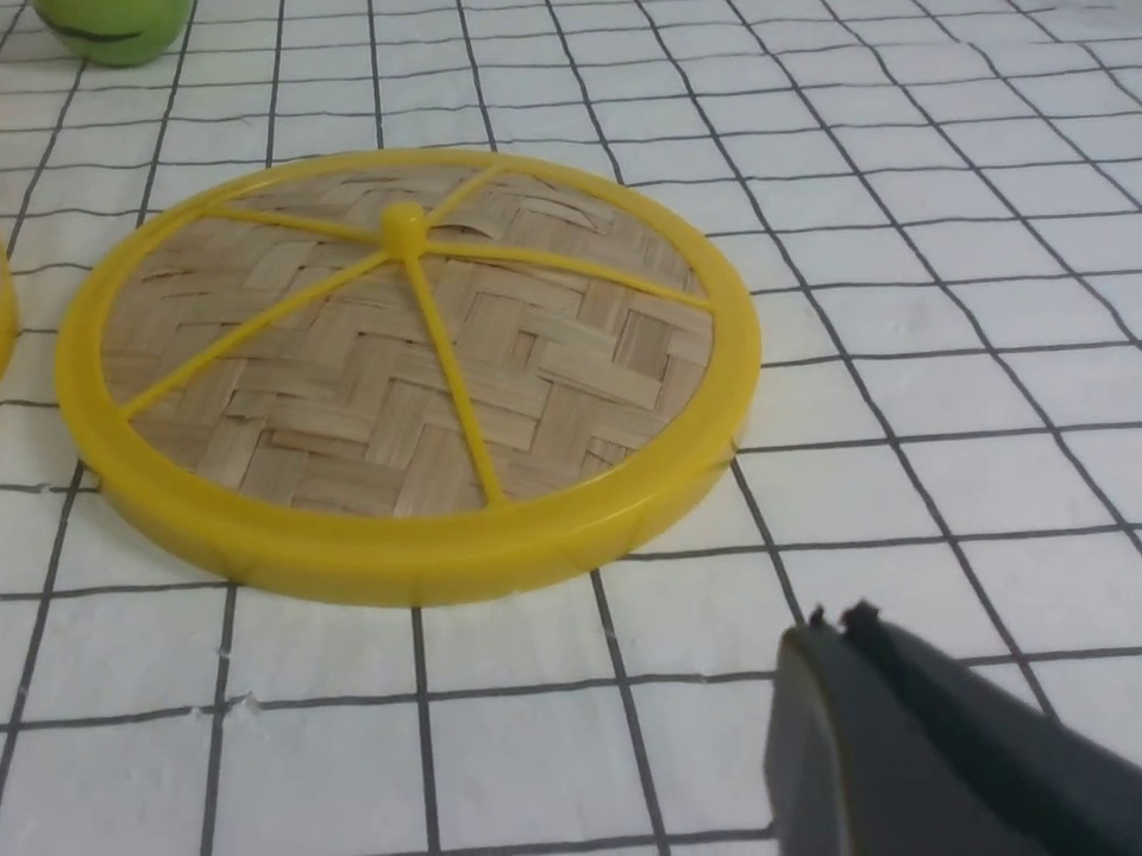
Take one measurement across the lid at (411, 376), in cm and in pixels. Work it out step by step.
Real size ≈ 21.1 cm
Edge pixels: (57, 386), (760, 368)
Size in pixels = sqrt((760 - 57)^2 + (386 - 368)^2) = 703 px
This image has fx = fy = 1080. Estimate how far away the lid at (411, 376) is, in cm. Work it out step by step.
Distance = focal length * real size / size in pixels = 1080 * 21.1 / 703 = 32.4 cm
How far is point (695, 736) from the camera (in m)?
0.250
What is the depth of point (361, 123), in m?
0.492
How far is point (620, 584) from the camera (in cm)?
28.5
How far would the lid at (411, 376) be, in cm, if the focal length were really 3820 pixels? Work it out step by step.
Distance = focal length * real size / size in pixels = 3820 * 21.1 / 703 = 114.7 cm
